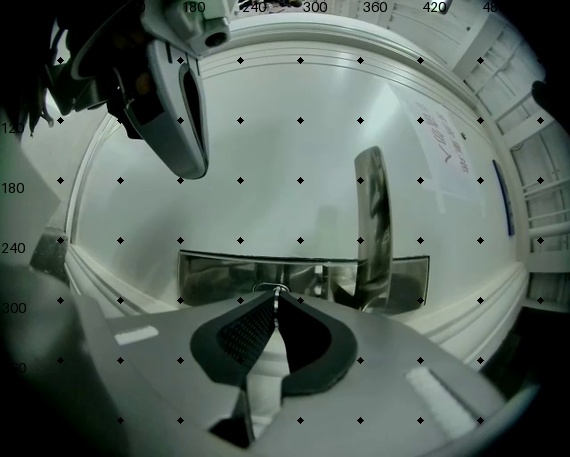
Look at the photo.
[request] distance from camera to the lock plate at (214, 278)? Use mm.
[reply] 140
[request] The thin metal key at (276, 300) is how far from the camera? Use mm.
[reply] 103
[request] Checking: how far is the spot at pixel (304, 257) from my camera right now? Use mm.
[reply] 144
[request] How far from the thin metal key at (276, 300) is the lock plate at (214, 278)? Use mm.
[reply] 84
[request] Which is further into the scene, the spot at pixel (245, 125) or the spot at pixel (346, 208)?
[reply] spot at pixel (245, 125)
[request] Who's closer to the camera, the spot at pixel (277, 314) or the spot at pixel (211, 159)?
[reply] spot at pixel (277, 314)
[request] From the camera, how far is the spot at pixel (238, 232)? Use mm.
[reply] 153
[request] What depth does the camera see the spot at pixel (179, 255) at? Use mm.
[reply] 153
